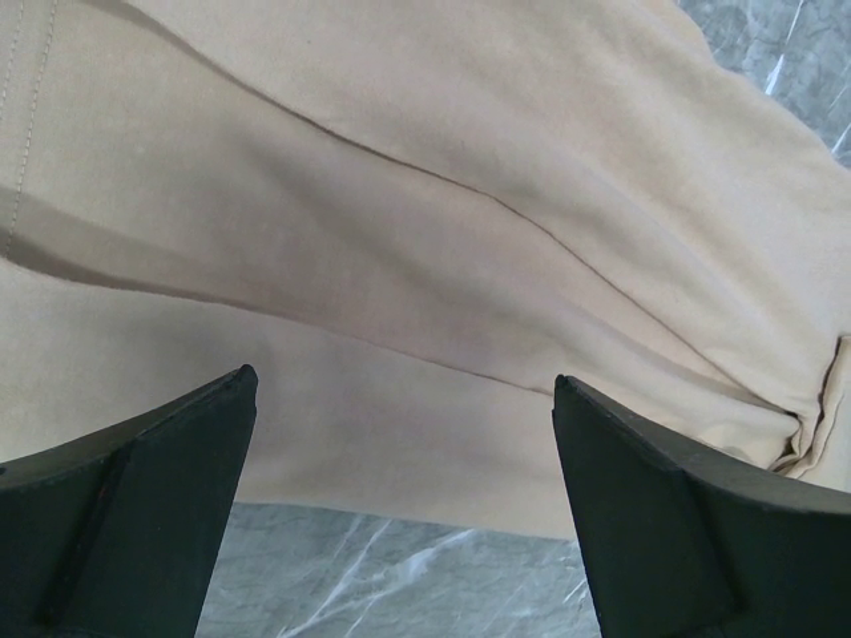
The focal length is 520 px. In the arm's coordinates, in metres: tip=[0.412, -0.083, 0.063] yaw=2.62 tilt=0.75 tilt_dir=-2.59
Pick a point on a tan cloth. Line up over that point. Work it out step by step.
Tan cloth: pixel (418, 209)
Going straight down, the gripper lands at: (356, 341)
Gap right in the image ≈ 0.023 m
Gap up in the image ≈ 0.048 m
Image right, in the arm's axes = (cos(yaw), sin(yaw)) = (cos(2.62), sin(2.62)) = (-0.867, 0.498)
Image up, in the arm's axes = (-sin(yaw), cos(yaw)) = (-0.498, -0.867)
Move = gap right × image right + gap up × image up = 0.023 × (-0.867, 0.498) + 0.048 × (-0.498, -0.867) = (-0.044, -0.030) m
Target = tip + move = (0.412, -0.083) + (-0.044, -0.030) = (0.368, -0.113) m
Distance to move = √((-0.044)² + (-0.030)²) = 0.053 m
Lined up already (within 0.02 m)? 0.053 ≥ 0.02, so no
